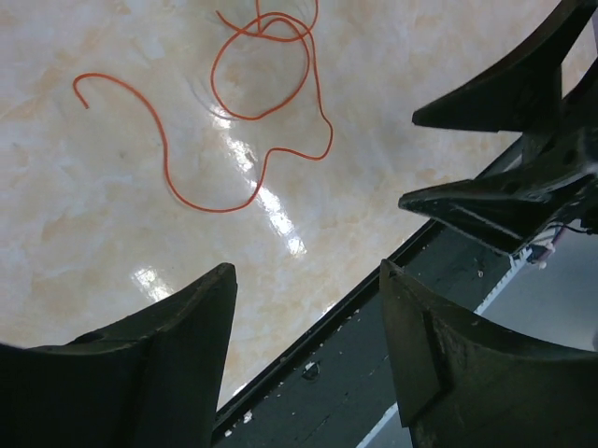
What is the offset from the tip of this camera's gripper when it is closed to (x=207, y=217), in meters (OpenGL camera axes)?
(-0.070, 0.025, -0.115)

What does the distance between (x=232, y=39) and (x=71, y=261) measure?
0.184 m

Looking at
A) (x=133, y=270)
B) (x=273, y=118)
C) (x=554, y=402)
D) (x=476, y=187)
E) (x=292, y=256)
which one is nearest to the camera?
(x=554, y=402)

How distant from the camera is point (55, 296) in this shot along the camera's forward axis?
0.222 metres

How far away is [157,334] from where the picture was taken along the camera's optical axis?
0.251ft

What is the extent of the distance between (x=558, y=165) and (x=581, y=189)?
0.047 ft

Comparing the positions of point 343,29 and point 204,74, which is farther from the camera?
point 343,29

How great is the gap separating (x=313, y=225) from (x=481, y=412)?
0.821 ft

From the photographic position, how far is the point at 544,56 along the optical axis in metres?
0.211

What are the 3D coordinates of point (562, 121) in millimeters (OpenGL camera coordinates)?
(145, 57, -202)

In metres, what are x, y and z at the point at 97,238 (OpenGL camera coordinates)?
(-0.131, -0.009, -0.230)

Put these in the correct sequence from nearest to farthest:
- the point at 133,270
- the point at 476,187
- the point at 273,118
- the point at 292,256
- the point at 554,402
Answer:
the point at 554,402
the point at 476,187
the point at 133,270
the point at 273,118
the point at 292,256

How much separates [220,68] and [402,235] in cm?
22.4

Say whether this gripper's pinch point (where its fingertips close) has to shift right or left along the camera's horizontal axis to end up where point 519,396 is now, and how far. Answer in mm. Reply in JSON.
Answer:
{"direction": "right", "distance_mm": 30}

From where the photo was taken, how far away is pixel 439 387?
0.080 m

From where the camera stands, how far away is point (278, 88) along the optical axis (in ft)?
0.921

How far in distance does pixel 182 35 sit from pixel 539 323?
55.0cm

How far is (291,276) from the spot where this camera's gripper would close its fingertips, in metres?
0.157

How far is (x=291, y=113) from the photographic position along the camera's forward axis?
0.946 ft

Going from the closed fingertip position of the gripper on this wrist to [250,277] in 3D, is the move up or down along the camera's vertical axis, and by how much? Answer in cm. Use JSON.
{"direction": "down", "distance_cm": 2.2}

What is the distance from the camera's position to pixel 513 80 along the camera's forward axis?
22.9 cm

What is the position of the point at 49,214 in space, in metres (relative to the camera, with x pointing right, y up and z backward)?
(-0.152, 0.006, -0.216)

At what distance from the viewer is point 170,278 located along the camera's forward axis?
255 millimetres

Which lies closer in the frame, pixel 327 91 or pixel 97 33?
pixel 97 33

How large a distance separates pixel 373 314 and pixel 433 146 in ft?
0.589

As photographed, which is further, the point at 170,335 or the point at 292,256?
the point at 292,256

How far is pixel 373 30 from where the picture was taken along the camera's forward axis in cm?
31.8
